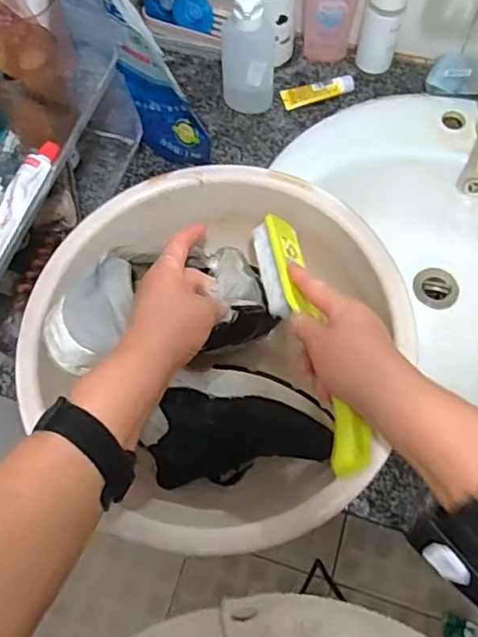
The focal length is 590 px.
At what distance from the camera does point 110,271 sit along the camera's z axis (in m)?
0.47

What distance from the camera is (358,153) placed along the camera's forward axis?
0.72 metres

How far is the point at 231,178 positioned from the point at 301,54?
342mm

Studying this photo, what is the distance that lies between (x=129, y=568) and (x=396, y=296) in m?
0.39

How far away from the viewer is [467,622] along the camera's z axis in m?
1.22

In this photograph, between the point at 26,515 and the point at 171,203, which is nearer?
the point at 26,515

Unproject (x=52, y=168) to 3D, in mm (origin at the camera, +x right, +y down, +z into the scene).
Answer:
(-175, -141, 539)

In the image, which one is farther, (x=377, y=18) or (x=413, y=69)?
(x=413, y=69)

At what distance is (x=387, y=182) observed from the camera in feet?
2.44

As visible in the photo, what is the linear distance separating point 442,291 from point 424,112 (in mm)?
239

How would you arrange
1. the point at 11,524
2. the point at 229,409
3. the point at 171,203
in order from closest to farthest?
the point at 11,524 < the point at 229,409 < the point at 171,203

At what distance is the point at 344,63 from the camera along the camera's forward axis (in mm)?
774

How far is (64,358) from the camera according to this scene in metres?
0.48

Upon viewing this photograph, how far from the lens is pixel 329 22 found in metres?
0.71

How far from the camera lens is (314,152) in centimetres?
71.9

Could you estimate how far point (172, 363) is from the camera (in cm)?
41.6

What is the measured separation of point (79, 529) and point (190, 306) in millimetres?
163

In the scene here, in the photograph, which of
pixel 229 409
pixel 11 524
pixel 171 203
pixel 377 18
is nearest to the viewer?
pixel 11 524

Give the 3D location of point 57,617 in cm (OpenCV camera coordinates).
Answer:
(-17.6, 28.9, 59.8)

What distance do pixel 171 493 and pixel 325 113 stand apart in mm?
501

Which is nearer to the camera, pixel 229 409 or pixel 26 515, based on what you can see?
pixel 26 515

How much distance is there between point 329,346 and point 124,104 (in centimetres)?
43.5

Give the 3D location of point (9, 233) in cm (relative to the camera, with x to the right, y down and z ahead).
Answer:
(-20.5, -7.6, 51.9)
